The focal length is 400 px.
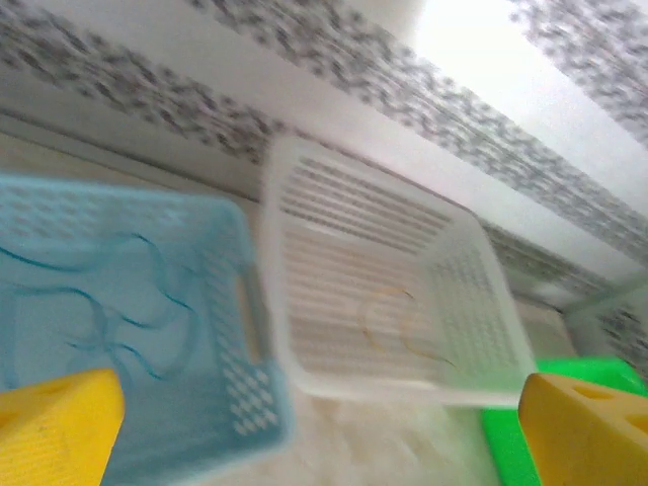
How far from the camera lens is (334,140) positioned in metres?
0.451

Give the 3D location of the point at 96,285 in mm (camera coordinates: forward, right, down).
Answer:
(332, -185, 32)

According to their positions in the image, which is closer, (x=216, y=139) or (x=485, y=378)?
(x=216, y=139)

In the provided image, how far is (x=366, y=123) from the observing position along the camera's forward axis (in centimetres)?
43.4

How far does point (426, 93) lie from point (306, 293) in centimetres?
24.9

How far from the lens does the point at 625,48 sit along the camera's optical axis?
0.380 meters

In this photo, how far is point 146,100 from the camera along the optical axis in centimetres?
39.0

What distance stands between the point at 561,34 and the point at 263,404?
0.417m

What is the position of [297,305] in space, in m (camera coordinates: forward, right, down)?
(0.440, -0.022, 0.065)

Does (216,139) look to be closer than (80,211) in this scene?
No

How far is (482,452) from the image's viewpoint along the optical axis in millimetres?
498

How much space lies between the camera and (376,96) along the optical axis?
40.7 cm

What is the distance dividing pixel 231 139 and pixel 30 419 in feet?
1.317

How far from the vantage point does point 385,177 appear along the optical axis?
48.2cm

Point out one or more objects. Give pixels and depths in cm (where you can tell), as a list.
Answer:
- white basket (486, 304): 51.7 cm
- blue basket (243, 405): 32.3 cm
- blue cable (138, 324)

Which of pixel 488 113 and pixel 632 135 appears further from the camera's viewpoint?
pixel 632 135

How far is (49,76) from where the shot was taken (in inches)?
14.17

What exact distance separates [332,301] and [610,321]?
0.687 m
